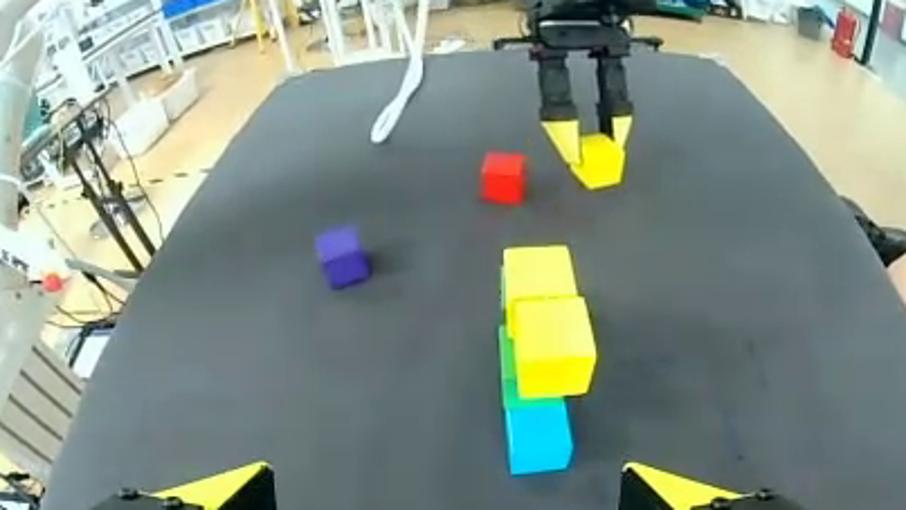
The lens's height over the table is 0.239 metres.
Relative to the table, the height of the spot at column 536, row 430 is 0.030 metres.
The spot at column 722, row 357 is 0.000 metres above the table.
